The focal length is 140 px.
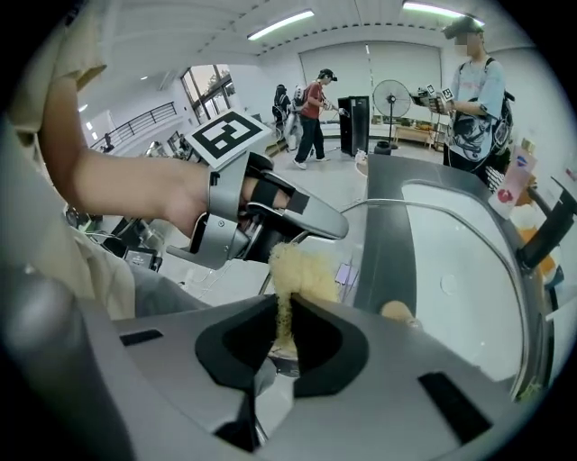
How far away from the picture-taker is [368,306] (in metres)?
0.14

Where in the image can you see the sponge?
(299,270)

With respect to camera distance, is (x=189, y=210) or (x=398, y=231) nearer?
(x=189, y=210)

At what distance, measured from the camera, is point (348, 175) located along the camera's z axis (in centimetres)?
188.8

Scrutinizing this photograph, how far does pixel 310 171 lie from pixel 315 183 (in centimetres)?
42.5

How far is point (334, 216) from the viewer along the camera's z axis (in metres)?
0.13

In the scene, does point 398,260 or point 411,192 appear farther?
point 411,192

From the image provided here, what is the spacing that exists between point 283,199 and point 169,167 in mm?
116

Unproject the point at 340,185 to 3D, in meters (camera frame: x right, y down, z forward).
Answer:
(0.704, -0.575, 1.739)

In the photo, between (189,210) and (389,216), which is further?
(389,216)

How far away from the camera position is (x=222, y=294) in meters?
1.02

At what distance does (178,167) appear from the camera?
0.333 ft

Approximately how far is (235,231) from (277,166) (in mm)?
2877

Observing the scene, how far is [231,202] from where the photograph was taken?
0.10 metres

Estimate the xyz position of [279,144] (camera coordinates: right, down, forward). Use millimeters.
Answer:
(-227, -2213, 3256)

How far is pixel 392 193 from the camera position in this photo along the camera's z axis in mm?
264

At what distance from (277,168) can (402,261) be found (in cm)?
274.8

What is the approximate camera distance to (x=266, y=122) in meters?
3.63
